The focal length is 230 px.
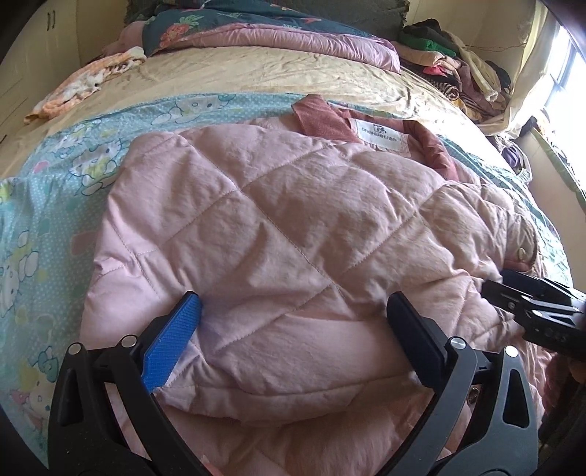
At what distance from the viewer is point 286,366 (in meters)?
0.07

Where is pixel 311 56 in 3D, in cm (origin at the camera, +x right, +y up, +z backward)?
(7.3, 66.9, -66.2)

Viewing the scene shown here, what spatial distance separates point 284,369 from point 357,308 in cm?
4.0

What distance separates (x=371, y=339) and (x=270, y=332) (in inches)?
1.64

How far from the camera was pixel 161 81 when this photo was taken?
38.2 cm

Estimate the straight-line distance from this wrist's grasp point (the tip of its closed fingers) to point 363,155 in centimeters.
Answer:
10.4

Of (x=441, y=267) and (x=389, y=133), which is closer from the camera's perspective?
(x=441, y=267)

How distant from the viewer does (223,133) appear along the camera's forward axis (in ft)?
0.46

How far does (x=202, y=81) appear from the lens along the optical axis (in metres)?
0.38

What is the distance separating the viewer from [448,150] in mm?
329

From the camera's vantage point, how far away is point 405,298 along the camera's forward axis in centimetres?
8.4

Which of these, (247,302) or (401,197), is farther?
(401,197)

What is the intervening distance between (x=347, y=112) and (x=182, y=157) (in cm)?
25.2

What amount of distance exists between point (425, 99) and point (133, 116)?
869 millimetres

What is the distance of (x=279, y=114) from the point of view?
0.28 meters

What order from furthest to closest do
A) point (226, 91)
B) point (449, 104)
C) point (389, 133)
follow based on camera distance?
point (449, 104) > point (226, 91) > point (389, 133)

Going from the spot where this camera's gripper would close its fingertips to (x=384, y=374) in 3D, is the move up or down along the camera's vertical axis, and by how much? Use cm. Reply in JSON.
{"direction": "down", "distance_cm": 2.2}

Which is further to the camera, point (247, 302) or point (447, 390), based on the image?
point (247, 302)

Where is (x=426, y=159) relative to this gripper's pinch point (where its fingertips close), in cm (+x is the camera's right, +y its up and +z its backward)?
(18.0, 13.4, -12.4)

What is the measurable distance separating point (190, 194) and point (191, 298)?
5.5 centimetres

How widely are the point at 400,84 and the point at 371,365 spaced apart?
3.028 feet

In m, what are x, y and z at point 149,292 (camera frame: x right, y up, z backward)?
(-0.065, -0.027, -0.085)

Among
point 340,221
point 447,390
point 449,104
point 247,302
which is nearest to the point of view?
point 447,390

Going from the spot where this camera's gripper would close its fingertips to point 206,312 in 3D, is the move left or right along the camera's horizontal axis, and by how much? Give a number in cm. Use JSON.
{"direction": "left", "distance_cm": 3.6}

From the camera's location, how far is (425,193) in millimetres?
128

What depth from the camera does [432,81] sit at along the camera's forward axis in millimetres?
1007

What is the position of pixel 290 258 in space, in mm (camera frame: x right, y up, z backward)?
(-1, -11, -96)
